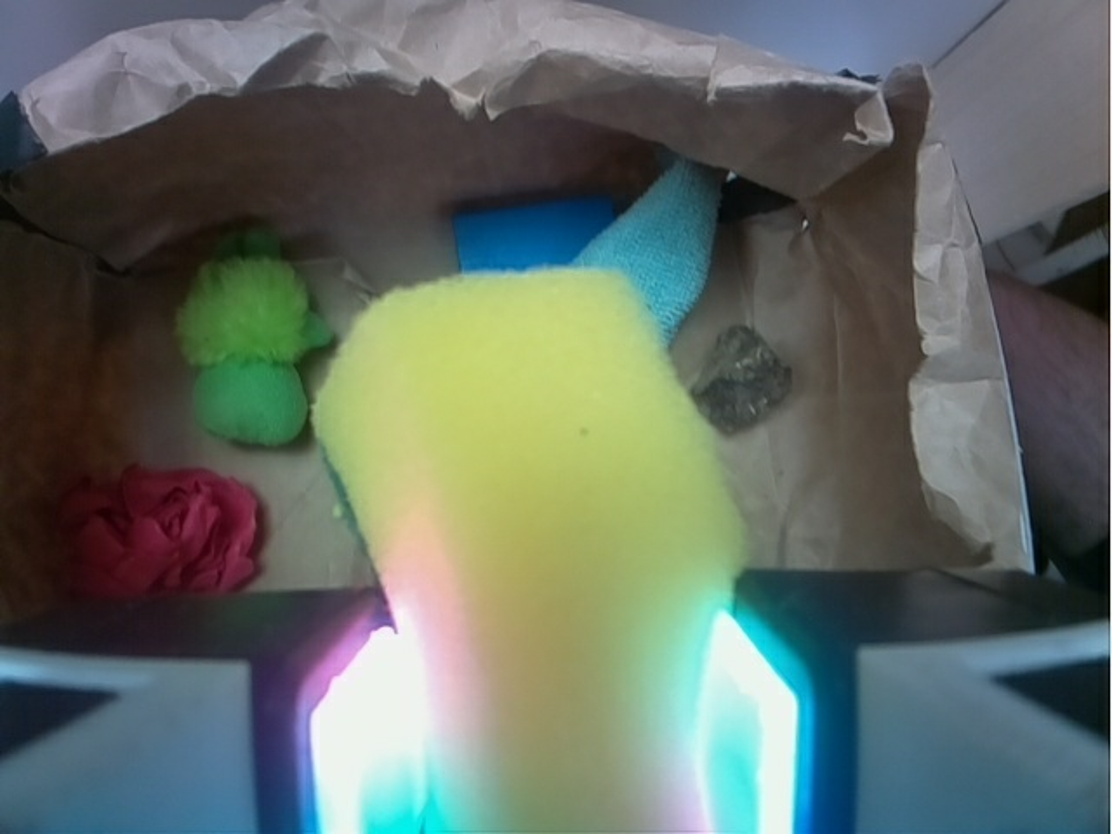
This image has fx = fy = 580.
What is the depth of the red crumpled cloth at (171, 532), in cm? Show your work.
Actual size: about 6.2 cm
Opposite edges: (63, 532), (259, 532)
Apparent size = 259 - 63 = 196 px
Depth = focal length * actual size / apparent size = 580 * 6.2 / 196 = 18.3 cm
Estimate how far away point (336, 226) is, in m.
0.221
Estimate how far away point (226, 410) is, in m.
0.195
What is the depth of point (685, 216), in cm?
20.0
